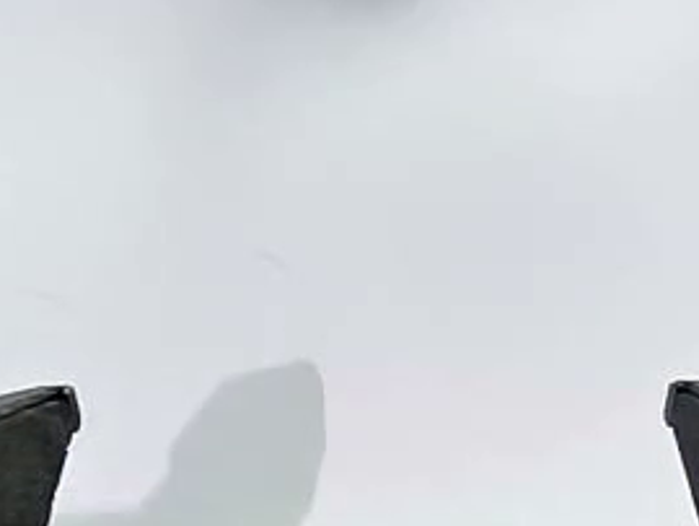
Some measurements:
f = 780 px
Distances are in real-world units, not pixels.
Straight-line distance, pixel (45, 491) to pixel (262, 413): 7.1 centimeters.
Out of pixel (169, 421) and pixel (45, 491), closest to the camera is pixel (45, 491).
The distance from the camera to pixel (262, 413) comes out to 16.1 centimeters.
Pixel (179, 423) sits 15.4 centimeters from the camera.
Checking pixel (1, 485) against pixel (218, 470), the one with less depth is pixel (1, 485).
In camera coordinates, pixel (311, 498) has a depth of 15.6 centimeters.
